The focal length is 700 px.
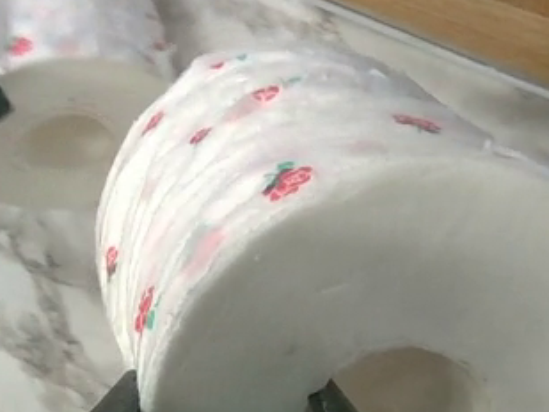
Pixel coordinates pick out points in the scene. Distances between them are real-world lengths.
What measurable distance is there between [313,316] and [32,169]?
0.257m

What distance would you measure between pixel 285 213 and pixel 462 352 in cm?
4.4

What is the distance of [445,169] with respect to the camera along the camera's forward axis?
11.1 centimetres

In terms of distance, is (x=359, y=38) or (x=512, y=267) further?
(x=359, y=38)

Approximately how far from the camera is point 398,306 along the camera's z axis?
0.387 ft

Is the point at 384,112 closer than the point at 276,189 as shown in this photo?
No

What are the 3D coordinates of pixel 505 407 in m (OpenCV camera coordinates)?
(0.044, 0.039, 0.131)

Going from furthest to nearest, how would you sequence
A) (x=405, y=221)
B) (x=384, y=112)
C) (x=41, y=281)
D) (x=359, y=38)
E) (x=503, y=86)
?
(x=41, y=281) → (x=359, y=38) → (x=503, y=86) → (x=384, y=112) → (x=405, y=221)

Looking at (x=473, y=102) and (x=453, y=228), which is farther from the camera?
(x=473, y=102)

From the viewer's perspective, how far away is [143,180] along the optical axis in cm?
16.9

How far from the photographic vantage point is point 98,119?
0.322 metres

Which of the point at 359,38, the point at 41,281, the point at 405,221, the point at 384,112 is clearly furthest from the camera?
the point at 41,281

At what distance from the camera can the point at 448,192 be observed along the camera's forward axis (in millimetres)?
112

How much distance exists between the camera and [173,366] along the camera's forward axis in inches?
4.39

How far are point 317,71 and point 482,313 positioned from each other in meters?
0.068

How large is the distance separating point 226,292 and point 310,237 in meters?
0.016

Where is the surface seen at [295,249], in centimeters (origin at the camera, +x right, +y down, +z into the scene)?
(0.3, 0.7, 11.0)

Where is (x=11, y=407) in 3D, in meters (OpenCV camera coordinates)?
(-0.149, 0.114, 0.381)

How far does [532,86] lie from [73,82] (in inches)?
7.19

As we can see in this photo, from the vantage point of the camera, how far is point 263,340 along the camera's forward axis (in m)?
0.114

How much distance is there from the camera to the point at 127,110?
32.3 cm

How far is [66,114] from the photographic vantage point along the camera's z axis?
31.3 cm
